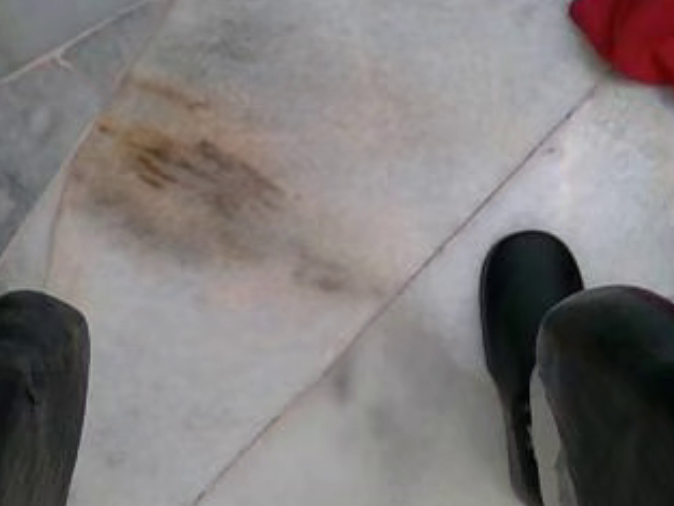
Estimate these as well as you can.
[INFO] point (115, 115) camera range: 65.8 centimetres.
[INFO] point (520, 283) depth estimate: 60.2 centimetres.
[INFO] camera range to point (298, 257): 64.5 centimetres.
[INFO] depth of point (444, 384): 63.5 centimetres.
